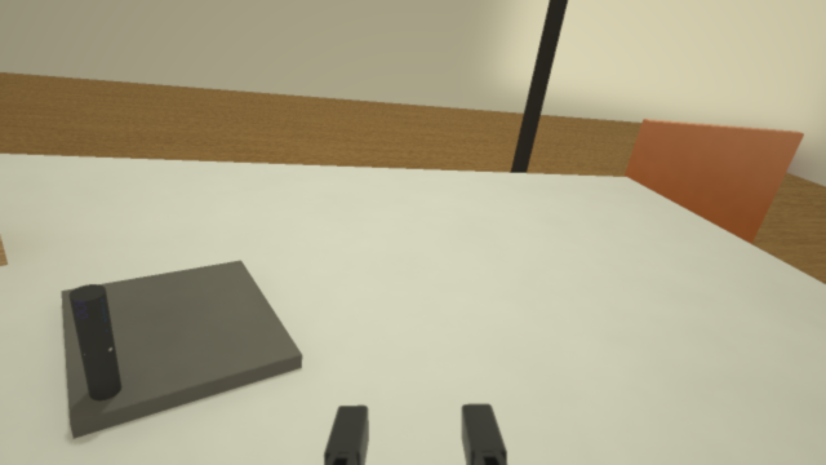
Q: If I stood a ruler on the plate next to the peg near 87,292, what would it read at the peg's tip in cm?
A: about 5.6 centimeters
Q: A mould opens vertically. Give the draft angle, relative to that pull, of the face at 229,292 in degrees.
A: about 90 deg
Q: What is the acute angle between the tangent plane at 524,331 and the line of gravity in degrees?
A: about 90 deg
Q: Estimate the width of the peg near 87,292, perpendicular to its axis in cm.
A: about 1.3 centimeters
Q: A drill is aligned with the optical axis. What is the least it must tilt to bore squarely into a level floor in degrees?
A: about 65 deg
